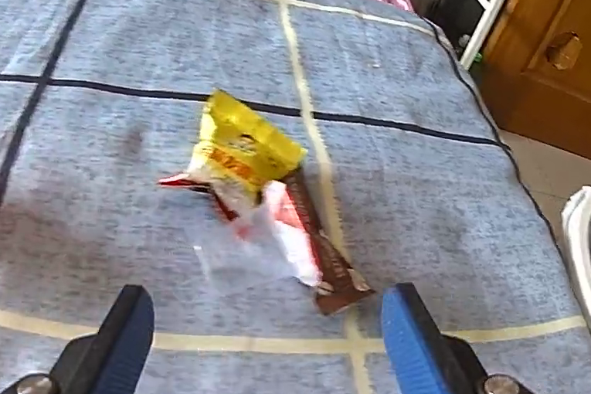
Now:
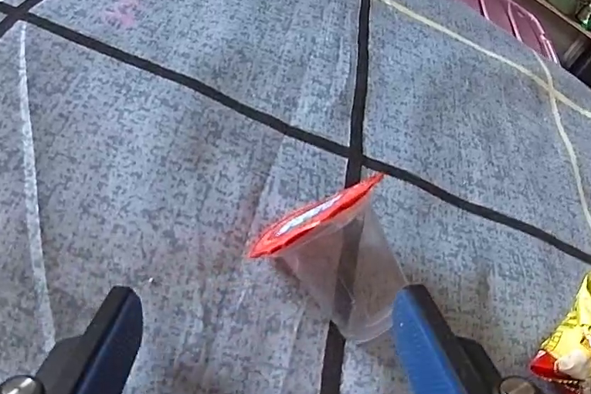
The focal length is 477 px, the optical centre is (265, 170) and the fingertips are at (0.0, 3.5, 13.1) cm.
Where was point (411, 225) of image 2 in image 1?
[76, 112]
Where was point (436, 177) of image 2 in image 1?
[111, 79]
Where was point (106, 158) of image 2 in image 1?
out of view
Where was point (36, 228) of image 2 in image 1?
out of view
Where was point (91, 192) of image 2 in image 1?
out of view
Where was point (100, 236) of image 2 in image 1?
out of view
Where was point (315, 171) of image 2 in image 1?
[9, 95]
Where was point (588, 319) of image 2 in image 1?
[205, 134]
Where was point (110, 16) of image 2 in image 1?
out of view
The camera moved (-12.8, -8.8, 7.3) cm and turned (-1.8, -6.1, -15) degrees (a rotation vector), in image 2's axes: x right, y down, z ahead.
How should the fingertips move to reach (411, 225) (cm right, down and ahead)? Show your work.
Match in image 1: (76, 112)
Lens distortion: too large to triangulate
Estimated depth ≈ 18.9 cm
Right of the camera ≈ 6.0 cm
Down from the camera ≈ 2.3 cm
From the fingertips = (right, down, depth) - fingertips = (6.0, 2.3, 18.9) - (0.0, 3.5, 13.1) = (6.0, -1.2, 5.8) cm
If I closed now, would that point be between the fingertips? no
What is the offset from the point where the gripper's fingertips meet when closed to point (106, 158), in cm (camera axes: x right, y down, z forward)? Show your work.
Match in image 1: out of view, so can't triangulate
Estimated depth ≈ 15.9 cm
Right of the camera ≈ -5.5 cm
Down from the camera ≈ -0.4 cm
From the fingertips = (right, down, depth) - fingertips = (-5.5, -0.4, 15.9) - (0.0, 3.5, 13.1) = (-5.5, -3.9, 2.8) cm
If I closed now, would that point be between the fingertips? no
